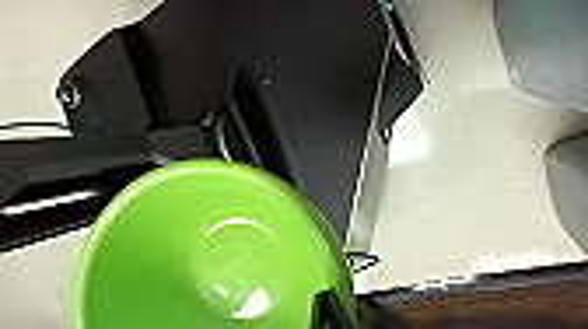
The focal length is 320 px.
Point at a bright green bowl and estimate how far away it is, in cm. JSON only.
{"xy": [211, 257], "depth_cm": 18.0}
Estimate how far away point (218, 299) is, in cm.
17.5
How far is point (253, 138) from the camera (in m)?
0.450
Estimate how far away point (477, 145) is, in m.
0.643
